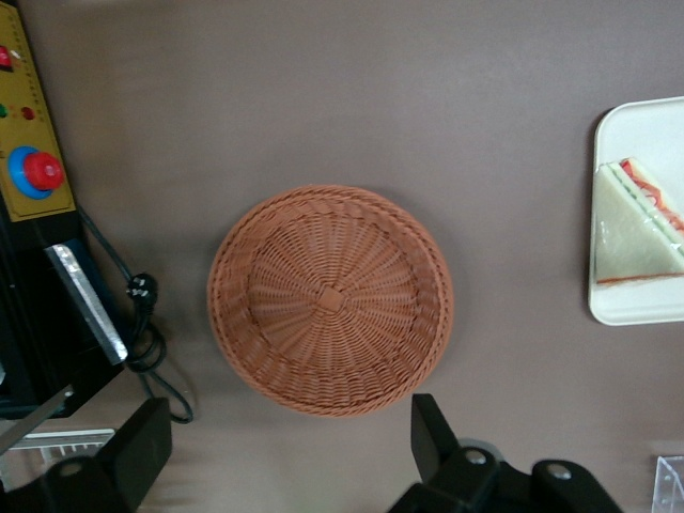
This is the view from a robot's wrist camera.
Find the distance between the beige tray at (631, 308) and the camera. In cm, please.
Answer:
roughly 52.1 cm
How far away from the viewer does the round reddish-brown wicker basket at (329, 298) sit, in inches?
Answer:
roughly 20.8 in
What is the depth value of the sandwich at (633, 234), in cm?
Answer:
roughly 44.4 cm
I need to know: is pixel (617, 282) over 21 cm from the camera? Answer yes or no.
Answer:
yes
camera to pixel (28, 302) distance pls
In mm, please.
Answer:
roughly 439 mm
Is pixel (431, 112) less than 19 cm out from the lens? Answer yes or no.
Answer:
no
